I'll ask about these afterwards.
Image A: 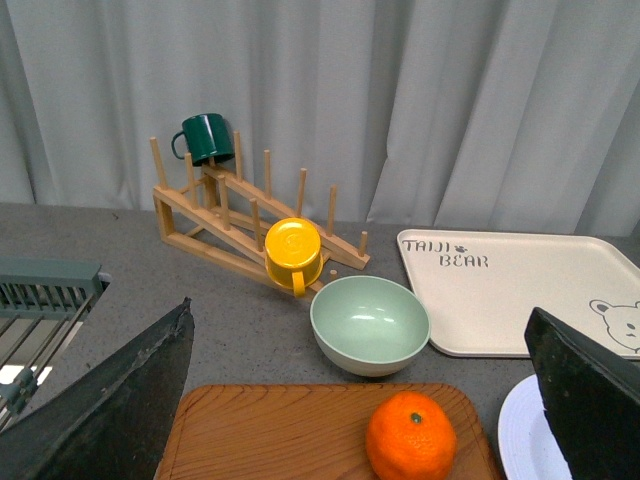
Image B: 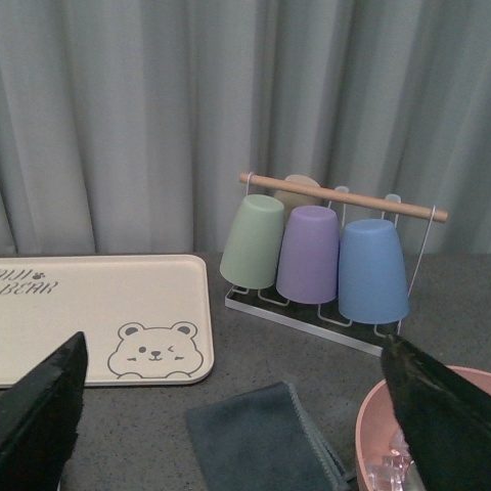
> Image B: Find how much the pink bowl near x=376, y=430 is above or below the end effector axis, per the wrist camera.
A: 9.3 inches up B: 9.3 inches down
B
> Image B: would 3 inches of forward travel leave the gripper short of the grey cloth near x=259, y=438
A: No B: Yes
B
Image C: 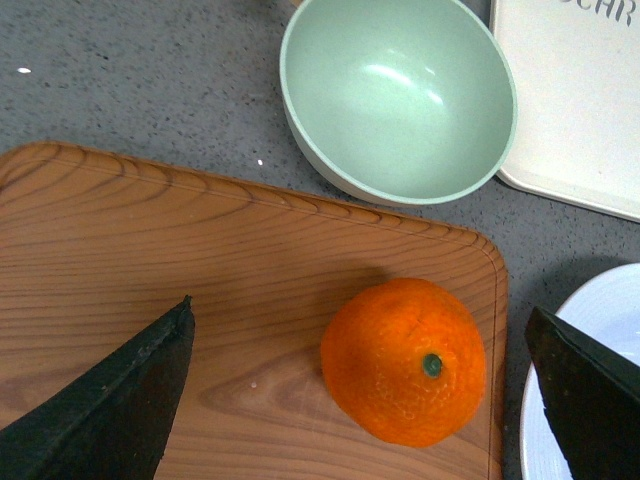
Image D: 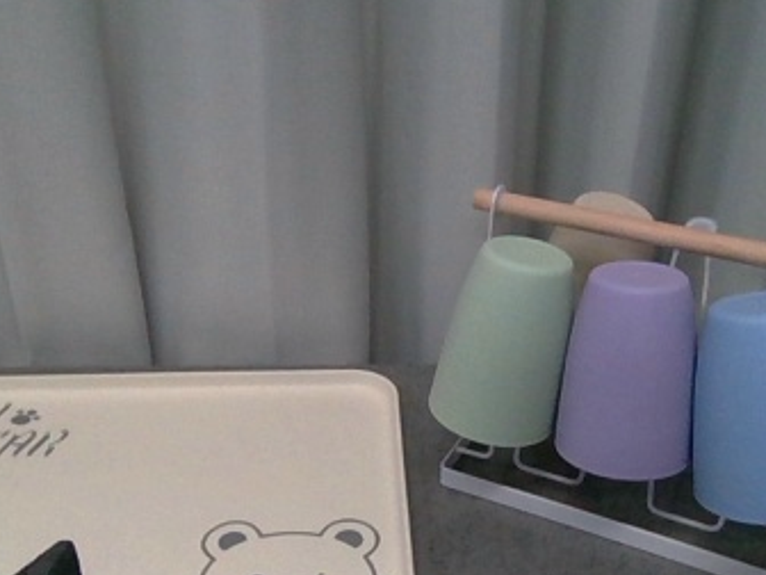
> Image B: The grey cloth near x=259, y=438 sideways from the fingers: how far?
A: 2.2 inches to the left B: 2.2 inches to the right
B
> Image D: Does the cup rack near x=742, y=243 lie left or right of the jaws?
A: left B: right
B
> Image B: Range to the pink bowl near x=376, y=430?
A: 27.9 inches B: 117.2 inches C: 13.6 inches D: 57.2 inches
C
